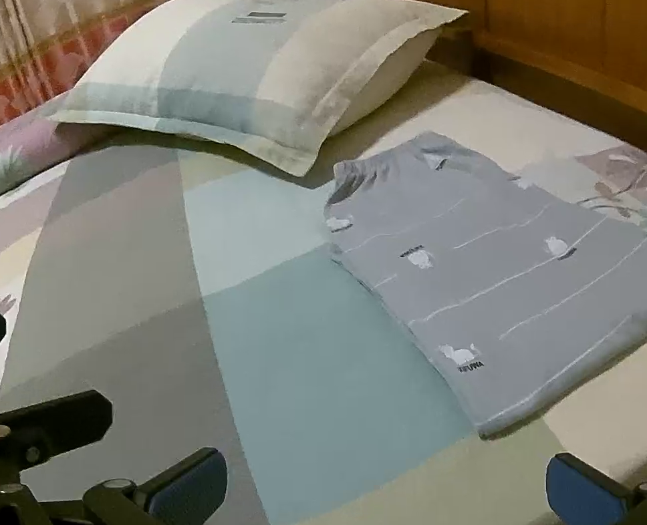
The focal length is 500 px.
How far away from the viewer does pixel [122, 71] sit in mm? Just the number.

801

How far away from the viewer does pixel [591, 408] sit in mm? Just the number.

261

How far away from the viewer does pixel [315, 57] sit in mm? Just the number.

594

How far away from the viewer does pixel [638, 330] sit in mm? Just the number.

277

How far away from the viewer does pixel [12, 422] sit in mm? Just the number.

127

How far away from the viewer does pixel [198, 190] sit in mm? Just the number.

628

